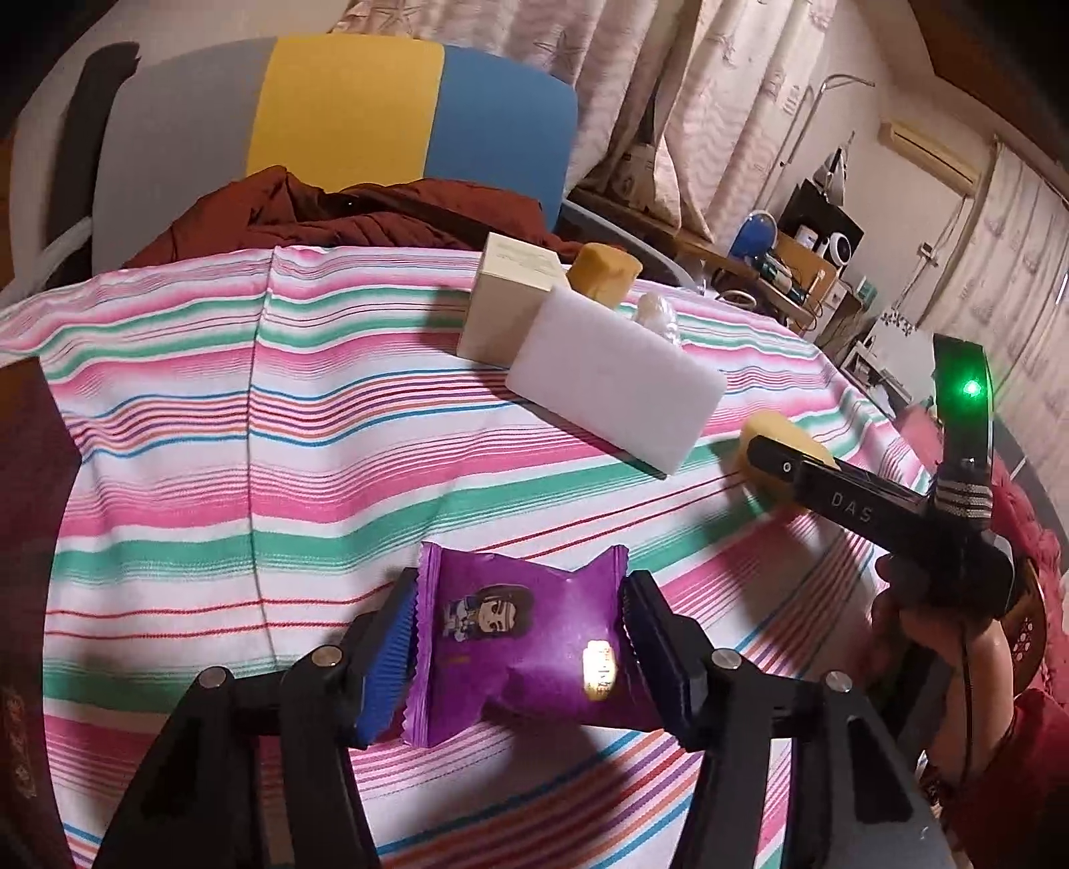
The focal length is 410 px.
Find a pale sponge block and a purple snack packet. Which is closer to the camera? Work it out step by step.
Pale sponge block: at (592, 366), depth ≈ 18.4 cm
Purple snack packet: at (525, 638), depth ≈ 9.2 cm
Compare the depths: 9.2 < 18.4
Closer to the camera: purple snack packet
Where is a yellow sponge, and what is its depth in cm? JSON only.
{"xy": [602, 273], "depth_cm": 28.0}
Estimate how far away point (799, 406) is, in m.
0.365
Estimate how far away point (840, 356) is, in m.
2.094
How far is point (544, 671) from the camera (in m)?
0.088
